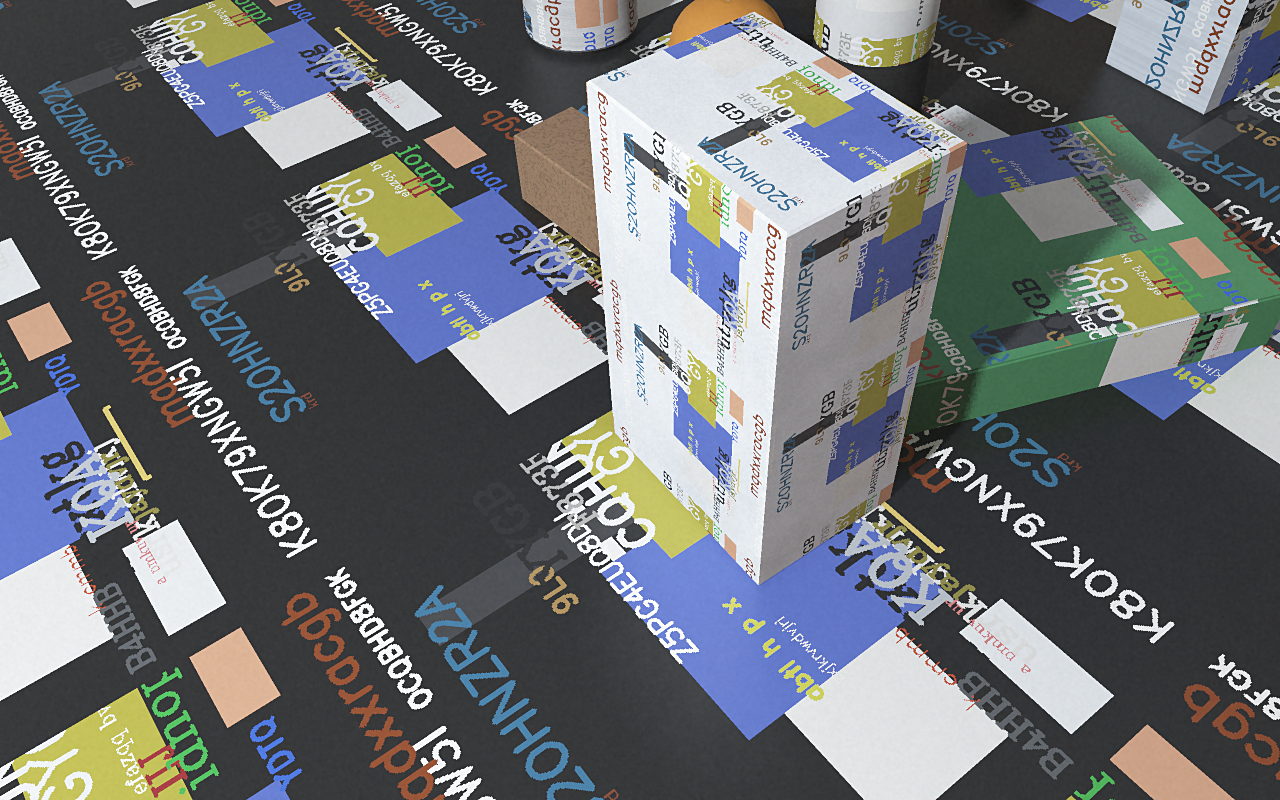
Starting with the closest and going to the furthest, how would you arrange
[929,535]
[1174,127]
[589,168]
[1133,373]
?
[929,535]
[1133,373]
[589,168]
[1174,127]

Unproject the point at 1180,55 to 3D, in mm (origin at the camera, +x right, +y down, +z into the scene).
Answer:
(278, -177, 571)

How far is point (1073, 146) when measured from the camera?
513mm

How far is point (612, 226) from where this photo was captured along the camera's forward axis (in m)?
0.358

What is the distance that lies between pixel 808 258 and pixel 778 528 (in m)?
0.119

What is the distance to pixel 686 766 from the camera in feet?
1.154

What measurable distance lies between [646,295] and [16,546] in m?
0.260

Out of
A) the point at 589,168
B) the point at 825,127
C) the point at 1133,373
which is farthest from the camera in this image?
the point at 589,168

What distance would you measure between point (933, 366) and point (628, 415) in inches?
4.63

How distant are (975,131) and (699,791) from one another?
0.379 m

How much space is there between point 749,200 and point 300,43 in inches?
18.25

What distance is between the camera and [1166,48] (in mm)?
576

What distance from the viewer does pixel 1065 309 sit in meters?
0.442

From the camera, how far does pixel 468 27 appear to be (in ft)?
2.171

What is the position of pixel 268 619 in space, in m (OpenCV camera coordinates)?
(-0.131, 0.078, 0.393)

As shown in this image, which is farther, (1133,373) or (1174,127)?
(1174,127)

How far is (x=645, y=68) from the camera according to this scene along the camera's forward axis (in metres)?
0.330

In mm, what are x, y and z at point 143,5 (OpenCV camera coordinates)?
(-310, -246, 694)

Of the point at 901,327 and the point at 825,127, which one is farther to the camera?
the point at 901,327

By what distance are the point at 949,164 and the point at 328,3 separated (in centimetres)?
50.8

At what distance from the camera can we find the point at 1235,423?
438 millimetres

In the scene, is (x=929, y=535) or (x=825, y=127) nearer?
(x=825, y=127)

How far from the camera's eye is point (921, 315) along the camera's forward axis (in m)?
0.345
